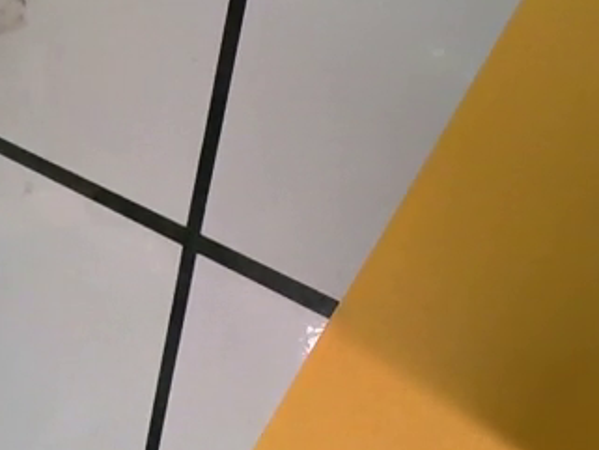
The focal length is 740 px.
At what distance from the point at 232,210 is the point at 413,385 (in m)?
0.048

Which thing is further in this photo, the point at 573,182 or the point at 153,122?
the point at 153,122

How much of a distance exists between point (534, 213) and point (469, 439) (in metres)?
0.038

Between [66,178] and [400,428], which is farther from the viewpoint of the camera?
[66,178]

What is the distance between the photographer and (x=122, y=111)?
0.511ft

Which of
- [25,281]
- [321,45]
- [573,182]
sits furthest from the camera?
[25,281]

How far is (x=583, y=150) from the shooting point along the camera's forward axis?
4.14 inches

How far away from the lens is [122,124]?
0.512ft

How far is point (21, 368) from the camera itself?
0.187m

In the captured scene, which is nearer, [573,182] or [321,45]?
[573,182]

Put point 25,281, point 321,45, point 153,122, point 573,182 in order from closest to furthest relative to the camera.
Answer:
point 573,182, point 321,45, point 153,122, point 25,281

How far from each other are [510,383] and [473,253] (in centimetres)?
2.1

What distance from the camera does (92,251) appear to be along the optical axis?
16.6 centimetres

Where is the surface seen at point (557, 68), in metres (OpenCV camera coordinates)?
(0.036, -0.021, 0.106)

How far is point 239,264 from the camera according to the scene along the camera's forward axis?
142 mm

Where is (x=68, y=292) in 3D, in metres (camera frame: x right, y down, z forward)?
(-0.055, 0.016, 0.173)

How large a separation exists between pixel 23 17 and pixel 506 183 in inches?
4.59

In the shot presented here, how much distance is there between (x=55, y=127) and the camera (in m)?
0.168

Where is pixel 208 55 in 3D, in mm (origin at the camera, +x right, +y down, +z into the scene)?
(-17, -31, 141)

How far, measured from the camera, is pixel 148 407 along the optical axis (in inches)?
6.36

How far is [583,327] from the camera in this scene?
0.107 metres

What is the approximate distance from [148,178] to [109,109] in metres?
0.017

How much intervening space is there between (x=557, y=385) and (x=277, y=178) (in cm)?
6.0
